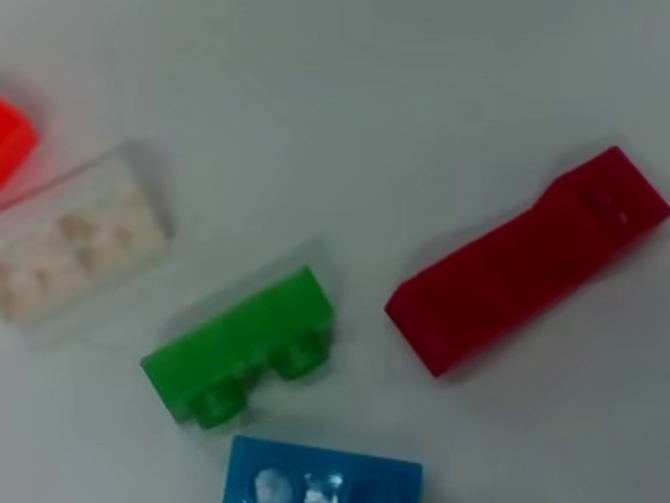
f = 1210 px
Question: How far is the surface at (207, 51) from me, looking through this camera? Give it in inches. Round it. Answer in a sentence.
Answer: The distance from the camera to the surface at (207, 51) is 9 inches.

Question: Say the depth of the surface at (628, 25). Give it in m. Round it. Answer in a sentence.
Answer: Measured from the camera, the surface at (628, 25) is 0.23 meters away.

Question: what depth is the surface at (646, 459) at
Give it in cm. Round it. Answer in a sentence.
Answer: From the lens, the surface at (646, 459) is about 20 centimeters away.

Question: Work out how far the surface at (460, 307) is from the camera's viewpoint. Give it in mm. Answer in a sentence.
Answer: The distance from the camera to the surface at (460, 307) is 204 millimeters.

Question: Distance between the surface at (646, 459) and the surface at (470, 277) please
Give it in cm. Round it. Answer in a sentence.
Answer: In the real scene, the surface at (646, 459) and the surface at (470, 277) are separated by 4 centimeters, point to point.

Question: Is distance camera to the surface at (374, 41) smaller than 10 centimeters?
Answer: No

